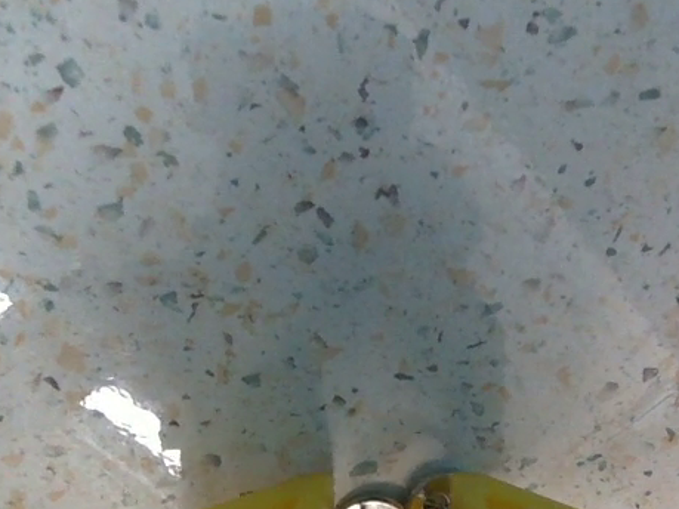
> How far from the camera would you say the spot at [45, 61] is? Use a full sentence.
From the lens, the spot at [45, 61] is about 0.074 m away.
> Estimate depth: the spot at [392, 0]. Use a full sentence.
The spot at [392, 0] is at a depth of 0.074 m.
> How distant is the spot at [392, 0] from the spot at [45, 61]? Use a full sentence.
The spot at [45, 61] and the spot at [392, 0] sit about 0.043 m from each other.
